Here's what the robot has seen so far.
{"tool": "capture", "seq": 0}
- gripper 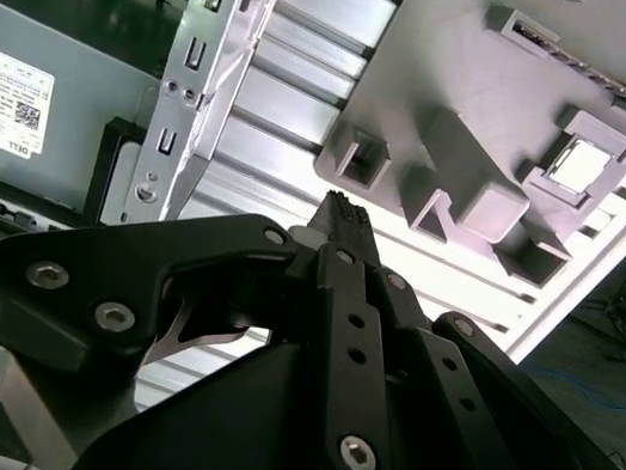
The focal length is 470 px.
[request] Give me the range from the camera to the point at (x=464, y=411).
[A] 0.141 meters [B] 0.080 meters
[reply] [B] 0.080 meters
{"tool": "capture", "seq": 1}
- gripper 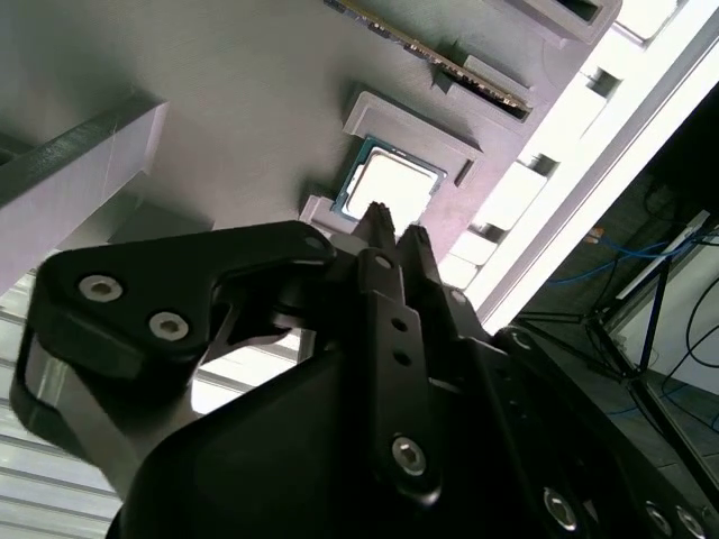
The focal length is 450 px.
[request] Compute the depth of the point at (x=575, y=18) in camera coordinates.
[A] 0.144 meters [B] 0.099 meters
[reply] [A] 0.144 meters
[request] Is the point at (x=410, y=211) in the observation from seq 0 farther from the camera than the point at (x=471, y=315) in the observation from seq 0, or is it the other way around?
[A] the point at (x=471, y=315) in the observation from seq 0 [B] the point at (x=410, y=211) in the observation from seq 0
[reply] [A] the point at (x=471, y=315) in the observation from seq 0
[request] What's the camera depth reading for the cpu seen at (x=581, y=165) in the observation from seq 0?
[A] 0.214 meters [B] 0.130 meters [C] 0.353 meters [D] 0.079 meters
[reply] [C] 0.353 meters
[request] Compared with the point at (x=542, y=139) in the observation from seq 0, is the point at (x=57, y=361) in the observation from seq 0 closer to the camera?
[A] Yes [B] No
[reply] [A] Yes
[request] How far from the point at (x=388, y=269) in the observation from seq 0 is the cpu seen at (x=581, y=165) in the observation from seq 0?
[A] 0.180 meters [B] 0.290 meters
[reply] [B] 0.290 meters
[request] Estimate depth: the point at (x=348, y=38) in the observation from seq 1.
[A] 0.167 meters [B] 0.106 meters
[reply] [A] 0.167 meters
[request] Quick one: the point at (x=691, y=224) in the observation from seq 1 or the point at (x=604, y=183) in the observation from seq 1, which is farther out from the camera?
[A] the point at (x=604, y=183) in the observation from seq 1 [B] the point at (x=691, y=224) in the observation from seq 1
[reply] [B] the point at (x=691, y=224) in the observation from seq 1
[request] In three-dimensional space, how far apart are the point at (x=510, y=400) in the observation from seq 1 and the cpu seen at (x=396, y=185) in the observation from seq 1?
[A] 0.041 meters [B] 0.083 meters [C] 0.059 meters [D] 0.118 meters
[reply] [D] 0.118 meters
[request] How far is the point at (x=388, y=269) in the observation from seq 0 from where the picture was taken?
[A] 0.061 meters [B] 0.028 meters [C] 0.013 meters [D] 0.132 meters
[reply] [D] 0.132 meters
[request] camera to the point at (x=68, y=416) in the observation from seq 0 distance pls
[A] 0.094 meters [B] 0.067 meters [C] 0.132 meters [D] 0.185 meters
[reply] [B] 0.067 meters
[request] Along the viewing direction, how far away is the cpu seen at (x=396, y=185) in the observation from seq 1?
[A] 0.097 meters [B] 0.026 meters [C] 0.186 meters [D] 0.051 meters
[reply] [C] 0.186 meters
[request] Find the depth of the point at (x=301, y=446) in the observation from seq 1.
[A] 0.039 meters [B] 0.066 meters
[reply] [B] 0.066 meters
